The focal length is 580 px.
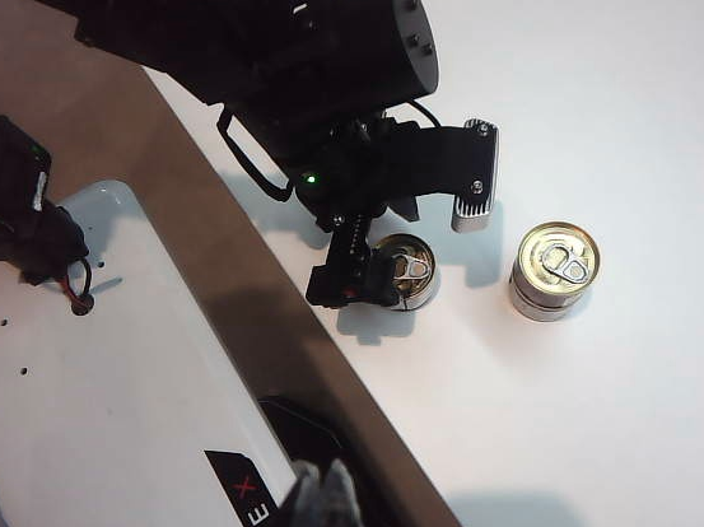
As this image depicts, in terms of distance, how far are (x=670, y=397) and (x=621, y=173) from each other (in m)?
0.185

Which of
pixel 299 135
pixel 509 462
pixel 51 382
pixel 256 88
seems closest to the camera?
pixel 256 88

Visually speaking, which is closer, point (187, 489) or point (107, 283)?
point (187, 489)

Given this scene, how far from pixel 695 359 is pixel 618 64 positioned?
0.890ft

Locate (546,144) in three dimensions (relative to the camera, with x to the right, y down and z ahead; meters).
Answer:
(0.171, -0.104, 0.500)

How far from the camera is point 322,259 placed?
1.610 ft

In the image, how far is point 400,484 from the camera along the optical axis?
111.7 centimetres

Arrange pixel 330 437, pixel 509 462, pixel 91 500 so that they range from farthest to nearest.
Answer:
pixel 330 437, pixel 91 500, pixel 509 462

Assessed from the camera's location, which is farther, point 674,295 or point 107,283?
point 107,283

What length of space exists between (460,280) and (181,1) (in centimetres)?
30.2

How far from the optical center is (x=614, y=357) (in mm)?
430

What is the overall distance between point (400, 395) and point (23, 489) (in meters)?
0.302

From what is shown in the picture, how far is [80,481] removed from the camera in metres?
0.460

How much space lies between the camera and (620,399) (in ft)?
1.374

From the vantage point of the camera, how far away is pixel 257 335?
1.267 m

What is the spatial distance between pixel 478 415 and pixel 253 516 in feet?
0.587

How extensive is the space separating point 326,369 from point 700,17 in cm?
90.9

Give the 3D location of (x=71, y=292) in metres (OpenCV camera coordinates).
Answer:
(-0.242, 0.025, 0.516)

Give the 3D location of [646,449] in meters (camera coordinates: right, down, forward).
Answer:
(0.207, 0.132, 0.404)

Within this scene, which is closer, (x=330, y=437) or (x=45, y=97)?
(x=330, y=437)

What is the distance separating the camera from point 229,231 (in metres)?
1.368

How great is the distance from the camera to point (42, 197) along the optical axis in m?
0.447

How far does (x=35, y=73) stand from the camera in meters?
1.648
